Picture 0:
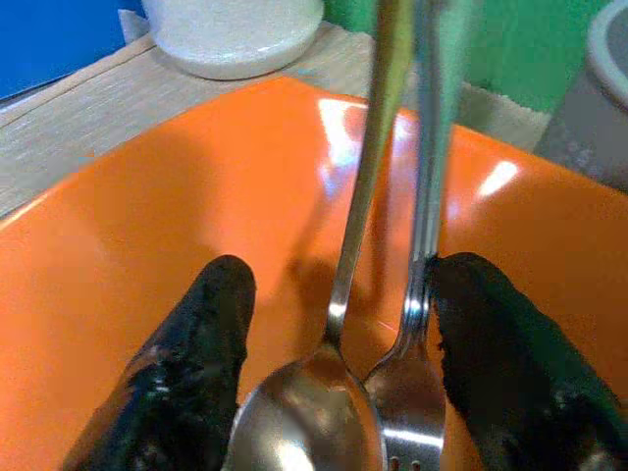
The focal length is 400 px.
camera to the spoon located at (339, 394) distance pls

99 millimetres

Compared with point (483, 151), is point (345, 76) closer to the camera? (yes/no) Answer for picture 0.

no

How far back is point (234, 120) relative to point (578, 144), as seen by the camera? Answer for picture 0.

21 millimetres

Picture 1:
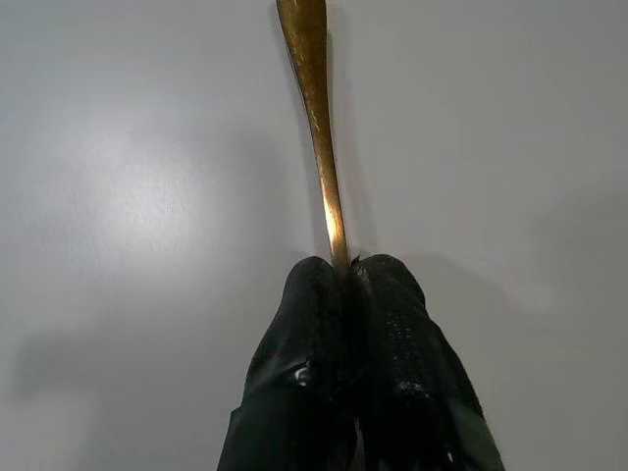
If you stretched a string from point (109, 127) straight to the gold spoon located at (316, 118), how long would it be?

61 millimetres

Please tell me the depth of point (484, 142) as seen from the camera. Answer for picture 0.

107 millimetres

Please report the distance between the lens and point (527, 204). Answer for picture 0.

107 millimetres

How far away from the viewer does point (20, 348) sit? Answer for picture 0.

106 millimetres

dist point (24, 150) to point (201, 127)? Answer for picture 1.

50 millimetres

